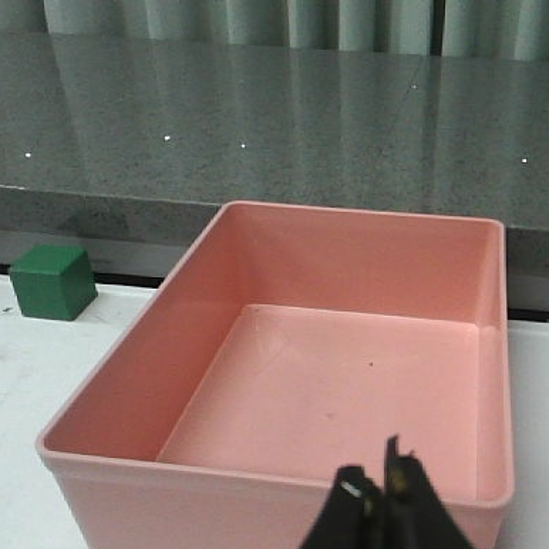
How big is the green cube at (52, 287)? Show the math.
Actual size: about 6.7 cm
Edge pixels: (52, 245), (52, 319)
Apparent size = 319 - 245 = 74 px
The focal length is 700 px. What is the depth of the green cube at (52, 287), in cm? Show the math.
Depth = focal length * actual size / apparent size = 700 * 6.7 / 74 = 63.4 cm
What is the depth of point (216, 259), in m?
0.569
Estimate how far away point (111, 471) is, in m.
0.345
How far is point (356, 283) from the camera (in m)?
0.622
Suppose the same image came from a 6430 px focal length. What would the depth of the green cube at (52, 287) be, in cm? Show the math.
Depth = focal length * actual size / apparent size = 6430 * 6.7 / 74 = 582.2 cm
